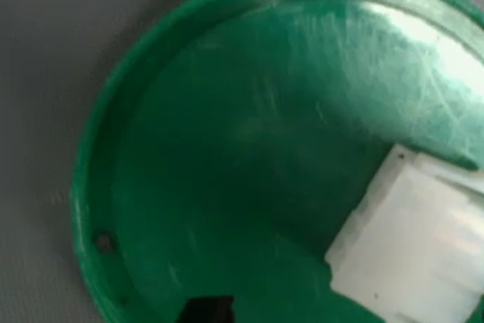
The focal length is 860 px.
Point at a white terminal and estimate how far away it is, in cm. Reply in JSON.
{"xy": [429, 243], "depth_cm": 15.7}
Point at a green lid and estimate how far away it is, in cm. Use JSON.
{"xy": [290, 146], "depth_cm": 15.3}
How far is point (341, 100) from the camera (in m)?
0.151
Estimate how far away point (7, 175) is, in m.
0.155
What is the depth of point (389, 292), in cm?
16.0
